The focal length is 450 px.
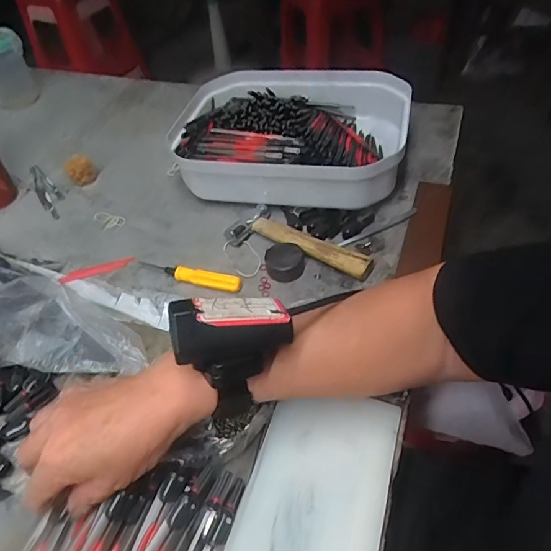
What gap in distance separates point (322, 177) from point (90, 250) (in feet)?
0.903

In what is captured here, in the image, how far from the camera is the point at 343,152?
56.4 cm

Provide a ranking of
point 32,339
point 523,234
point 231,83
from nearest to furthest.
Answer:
point 32,339 < point 231,83 < point 523,234

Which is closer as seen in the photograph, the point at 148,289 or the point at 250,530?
the point at 250,530

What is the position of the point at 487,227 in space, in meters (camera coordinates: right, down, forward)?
(0.726, -0.165, 1.547)

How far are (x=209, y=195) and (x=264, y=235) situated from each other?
96 millimetres

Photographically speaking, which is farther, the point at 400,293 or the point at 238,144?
the point at 238,144

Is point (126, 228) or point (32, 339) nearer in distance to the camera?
point (32, 339)

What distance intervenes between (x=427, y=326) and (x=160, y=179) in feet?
1.404

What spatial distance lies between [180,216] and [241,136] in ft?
0.399

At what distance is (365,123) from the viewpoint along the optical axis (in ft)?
2.044

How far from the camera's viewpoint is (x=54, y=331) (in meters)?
0.396

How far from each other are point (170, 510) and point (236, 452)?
59 millimetres

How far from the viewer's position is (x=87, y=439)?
0.272 metres

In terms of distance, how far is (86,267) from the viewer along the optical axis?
49.7 cm

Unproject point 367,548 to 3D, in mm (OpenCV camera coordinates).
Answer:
(59, 174, 288)

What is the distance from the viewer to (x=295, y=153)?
0.517 m

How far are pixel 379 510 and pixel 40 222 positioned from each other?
0.497 m

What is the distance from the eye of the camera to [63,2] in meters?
1.922

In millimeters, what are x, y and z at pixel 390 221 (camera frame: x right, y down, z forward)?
(128, -60, 503)

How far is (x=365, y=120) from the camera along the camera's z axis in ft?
2.033

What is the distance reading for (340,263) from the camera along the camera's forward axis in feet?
1.458

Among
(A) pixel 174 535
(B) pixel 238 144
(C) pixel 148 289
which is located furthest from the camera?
(B) pixel 238 144
